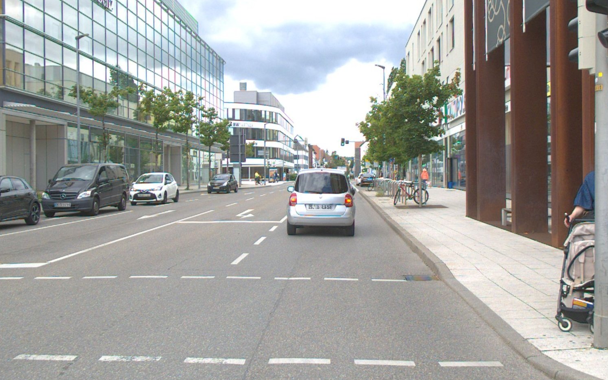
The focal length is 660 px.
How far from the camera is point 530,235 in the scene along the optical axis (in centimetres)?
1394

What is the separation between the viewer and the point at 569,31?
12210mm

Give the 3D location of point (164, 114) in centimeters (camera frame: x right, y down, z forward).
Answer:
(-978, -507, 4607)

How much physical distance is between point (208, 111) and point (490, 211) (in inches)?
1941

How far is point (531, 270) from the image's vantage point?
376 inches

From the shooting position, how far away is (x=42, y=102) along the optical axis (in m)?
37.5

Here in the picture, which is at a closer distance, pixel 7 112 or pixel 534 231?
pixel 534 231

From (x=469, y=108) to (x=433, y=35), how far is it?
37.7 meters

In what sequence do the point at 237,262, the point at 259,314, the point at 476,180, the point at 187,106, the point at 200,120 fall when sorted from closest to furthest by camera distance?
1. the point at 259,314
2. the point at 237,262
3. the point at 476,180
4. the point at 187,106
5. the point at 200,120

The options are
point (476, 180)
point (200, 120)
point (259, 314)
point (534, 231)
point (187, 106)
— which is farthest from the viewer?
point (200, 120)

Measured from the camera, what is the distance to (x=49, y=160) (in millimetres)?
40658

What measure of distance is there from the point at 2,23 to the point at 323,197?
3170 centimetres

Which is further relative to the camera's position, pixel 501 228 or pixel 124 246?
pixel 501 228

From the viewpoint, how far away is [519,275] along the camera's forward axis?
9.21 meters

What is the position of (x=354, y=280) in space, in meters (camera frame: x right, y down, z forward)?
(0.71, 1.21, 9.27)

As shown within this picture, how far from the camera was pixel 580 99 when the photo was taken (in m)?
11.9

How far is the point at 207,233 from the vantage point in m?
15.7

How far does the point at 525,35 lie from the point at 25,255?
11.6 meters

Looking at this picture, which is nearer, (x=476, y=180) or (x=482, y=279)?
(x=482, y=279)

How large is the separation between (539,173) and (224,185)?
36923mm

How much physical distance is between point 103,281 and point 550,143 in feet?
33.4

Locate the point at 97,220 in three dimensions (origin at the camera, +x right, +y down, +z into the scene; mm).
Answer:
(-6437, 891, 20545)

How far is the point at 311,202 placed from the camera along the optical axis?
1507 cm
